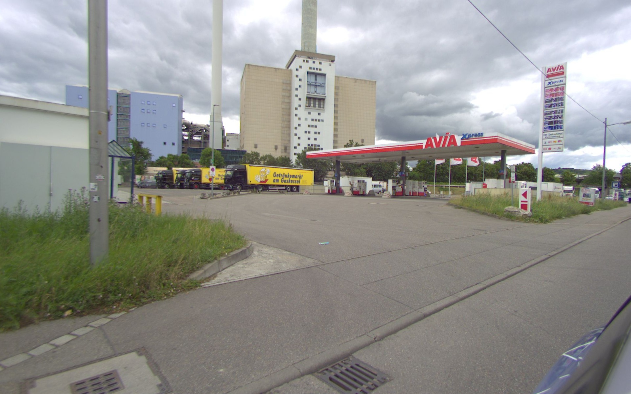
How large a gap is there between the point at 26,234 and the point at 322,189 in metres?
40.9

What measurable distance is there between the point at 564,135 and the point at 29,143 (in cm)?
2881

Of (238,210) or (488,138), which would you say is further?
(488,138)

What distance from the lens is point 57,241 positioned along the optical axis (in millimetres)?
4563

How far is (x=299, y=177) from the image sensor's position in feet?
184

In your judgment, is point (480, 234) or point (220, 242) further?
point (480, 234)

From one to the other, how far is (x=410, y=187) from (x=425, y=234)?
97.4 feet

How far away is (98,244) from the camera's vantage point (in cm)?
480

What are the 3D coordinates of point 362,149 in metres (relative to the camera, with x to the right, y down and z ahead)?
(5.63, -4.66, 36.33)

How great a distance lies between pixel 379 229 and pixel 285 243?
4.27 metres

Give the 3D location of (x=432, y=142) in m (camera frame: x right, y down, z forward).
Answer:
(11.07, -4.44, 29.89)

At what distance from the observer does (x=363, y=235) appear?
31.1ft

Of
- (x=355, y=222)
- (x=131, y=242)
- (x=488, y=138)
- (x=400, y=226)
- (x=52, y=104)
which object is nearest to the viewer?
(x=131, y=242)

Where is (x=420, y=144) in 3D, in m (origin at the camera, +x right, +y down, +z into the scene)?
(10.37, -4.44, 30.85)

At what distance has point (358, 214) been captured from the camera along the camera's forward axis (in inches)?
645

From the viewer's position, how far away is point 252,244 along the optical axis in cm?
756

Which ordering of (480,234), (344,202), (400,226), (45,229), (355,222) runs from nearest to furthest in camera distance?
(45,229) → (480,234) → (400,226) → (355,222) → (344,202)

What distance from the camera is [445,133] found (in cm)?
2859

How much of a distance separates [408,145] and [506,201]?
1450 centimetres

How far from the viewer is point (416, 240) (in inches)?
342

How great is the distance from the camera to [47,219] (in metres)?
5.40

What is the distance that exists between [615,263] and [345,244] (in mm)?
5794

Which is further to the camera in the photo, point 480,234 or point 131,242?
point 480,234
